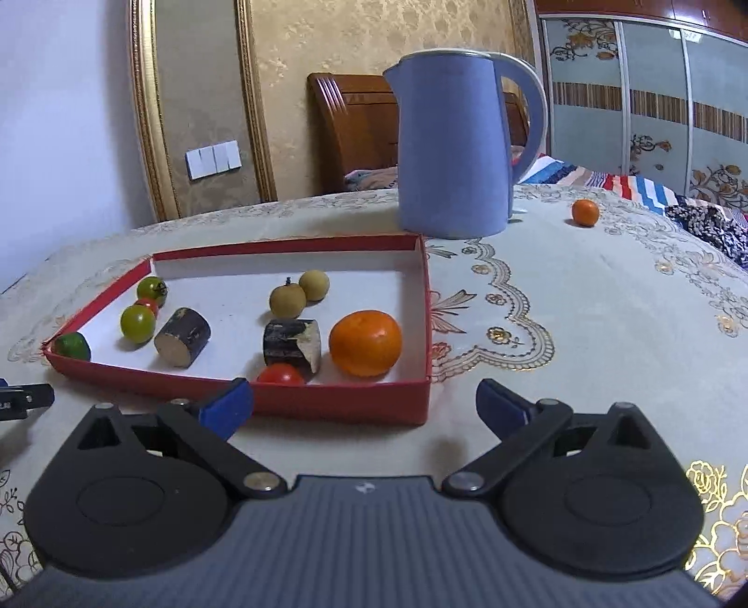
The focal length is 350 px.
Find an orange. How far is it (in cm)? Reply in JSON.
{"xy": [367, 338], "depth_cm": 19.8}
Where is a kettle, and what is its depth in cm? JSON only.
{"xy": [458, 176], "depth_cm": 38.1}
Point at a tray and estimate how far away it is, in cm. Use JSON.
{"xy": [227, 284], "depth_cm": 34.6}
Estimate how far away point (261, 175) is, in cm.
109.1
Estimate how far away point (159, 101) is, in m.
0.78
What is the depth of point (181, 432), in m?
0.07
